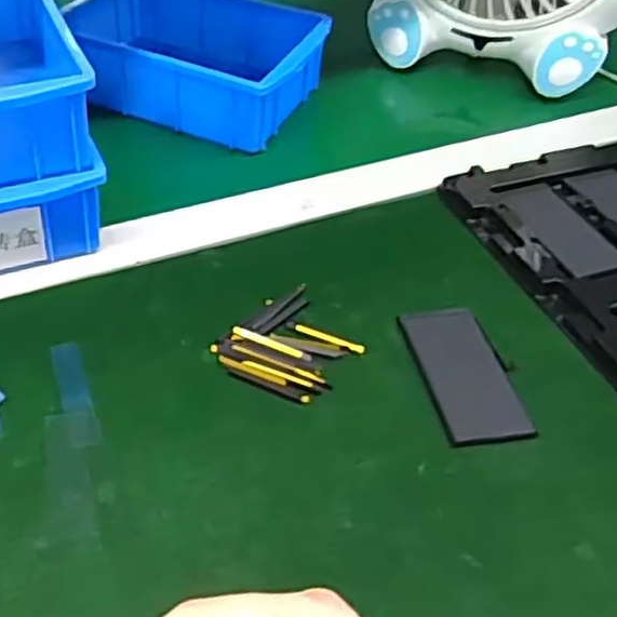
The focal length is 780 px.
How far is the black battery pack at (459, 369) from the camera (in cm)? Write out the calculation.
Edge pixels: (431, 311), (496, 443)
Real size: about 8.1 cm
Size in pixels = sqrt((496 - 431)^2 + (443 - 311)^2) = 147 px
Depth = focal length * real size / size in pixels = 780 * 8.1 / 147 = 43.0 cm
